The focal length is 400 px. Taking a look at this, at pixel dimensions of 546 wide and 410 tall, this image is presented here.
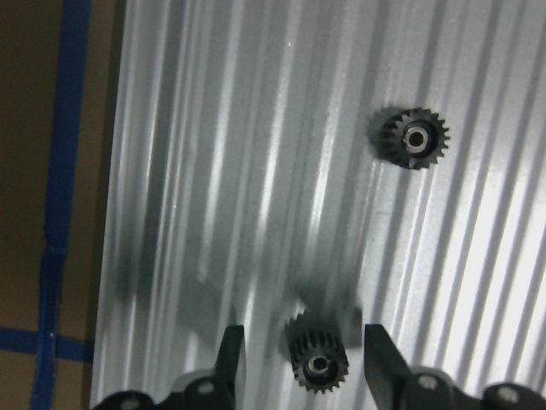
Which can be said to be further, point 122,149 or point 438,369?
point 438,369

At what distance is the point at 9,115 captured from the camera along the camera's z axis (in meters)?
0.145

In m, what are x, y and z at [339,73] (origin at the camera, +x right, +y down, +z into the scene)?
(0.024, -0.048, 0.144)

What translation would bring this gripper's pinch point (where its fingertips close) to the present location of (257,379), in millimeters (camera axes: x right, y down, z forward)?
(-19, 13, 2)

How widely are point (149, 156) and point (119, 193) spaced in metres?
0.017

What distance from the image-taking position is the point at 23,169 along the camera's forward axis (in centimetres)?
14.9

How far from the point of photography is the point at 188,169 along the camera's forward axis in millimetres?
148

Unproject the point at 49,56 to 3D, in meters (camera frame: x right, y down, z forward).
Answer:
(-0.081, -0.053, 0.143)

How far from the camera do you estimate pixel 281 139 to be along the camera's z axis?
14.7 centimetres

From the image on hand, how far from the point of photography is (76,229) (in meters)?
0.152

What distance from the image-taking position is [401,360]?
4.95 inches

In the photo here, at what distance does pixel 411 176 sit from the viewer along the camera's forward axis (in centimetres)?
15.1

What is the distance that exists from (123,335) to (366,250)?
101 mm

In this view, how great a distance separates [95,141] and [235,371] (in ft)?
0.316

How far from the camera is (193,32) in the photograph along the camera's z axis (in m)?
0.140

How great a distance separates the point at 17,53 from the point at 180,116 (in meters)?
0.063

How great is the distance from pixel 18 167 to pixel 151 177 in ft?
0.166

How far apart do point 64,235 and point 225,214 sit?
6.3cm

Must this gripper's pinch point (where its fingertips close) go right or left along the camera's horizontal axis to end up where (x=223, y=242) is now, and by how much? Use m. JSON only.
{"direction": "left", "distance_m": 0.031}

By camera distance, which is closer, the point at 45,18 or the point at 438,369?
the point at 45,18

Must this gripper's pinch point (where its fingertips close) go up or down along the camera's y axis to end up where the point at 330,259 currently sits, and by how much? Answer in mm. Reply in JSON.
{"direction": "up", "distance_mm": 37}

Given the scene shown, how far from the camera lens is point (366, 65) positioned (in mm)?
144

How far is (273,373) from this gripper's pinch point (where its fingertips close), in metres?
0.017

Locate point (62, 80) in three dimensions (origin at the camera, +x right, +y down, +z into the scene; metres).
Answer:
(-0.077, -0.045, 0.144)
